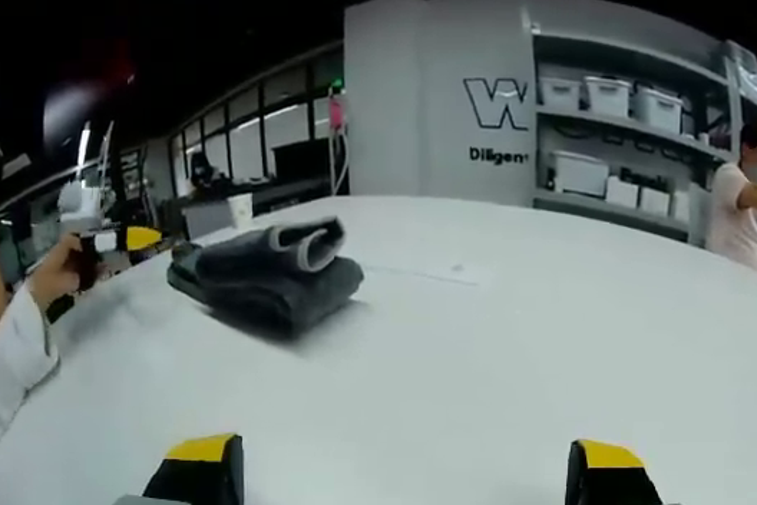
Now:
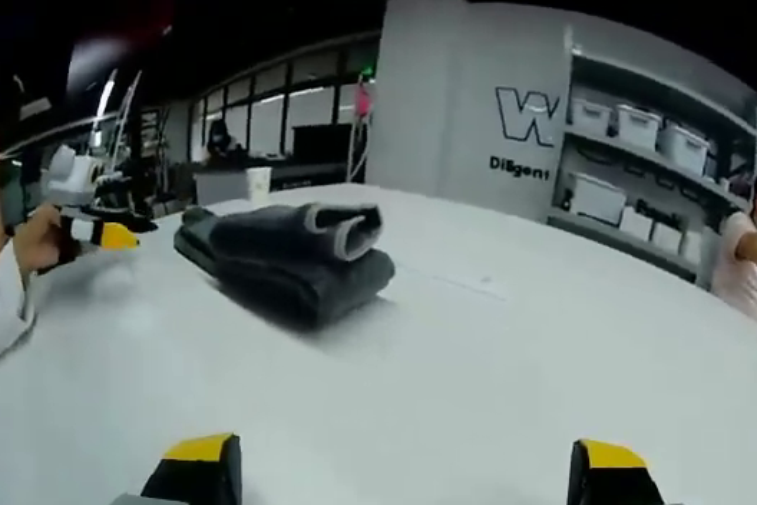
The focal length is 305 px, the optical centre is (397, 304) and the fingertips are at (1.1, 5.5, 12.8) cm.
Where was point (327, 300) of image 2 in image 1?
[300, 310]
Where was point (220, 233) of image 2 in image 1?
[203, 263]
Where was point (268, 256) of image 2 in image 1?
[246, 277]
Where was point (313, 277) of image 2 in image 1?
[283, 291]
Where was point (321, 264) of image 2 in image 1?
[288, 278]
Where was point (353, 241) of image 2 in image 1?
[317, 253]
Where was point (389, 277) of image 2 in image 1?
[358, 281]
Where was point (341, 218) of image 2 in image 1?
[302, 234]
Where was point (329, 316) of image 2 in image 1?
[304, 324]
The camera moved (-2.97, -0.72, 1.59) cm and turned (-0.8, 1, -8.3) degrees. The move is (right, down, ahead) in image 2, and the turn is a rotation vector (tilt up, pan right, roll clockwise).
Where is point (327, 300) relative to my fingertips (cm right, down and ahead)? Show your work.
Match in image 1: (300, 310)
Lens distortion: too large to triangulate
Estimated depth ≈ 21.2 cm
Right of the camera = (x - centre x) * depth / focal length = (327 - 397) * 21.2 / 305 = -4.9 cm
Down from the camera = (y - centre y) * depth / focal length = (300 - 304) * 21.2 / 305 = -0.3 cm
From the fingertips = (right, down, depth) - fingertips = (-4.9, -0.3, 21.2) - (1.1, 5.5, 12.8) = (-6.0, -5.8, 8.4) cm
If I closed now, would that point be between the fingertips? no
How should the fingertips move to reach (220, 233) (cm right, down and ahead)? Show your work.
Match in image 1: (203, 263)
Lens distortion: too large to triangulate
Estimated depth ≈ 25.6 cm
Right of the camera ≈ -17.4 cm
Down from the camera ≈ -7.0 cm
From the fingertips = (right, down, depth) - fingertips = (-17.4, -7.0, 25.6) - (1.1, 5.5, 12.8) = (-18.5, -12.5, 12.8) cm
If I closed now, would that point be between the fingertips? no
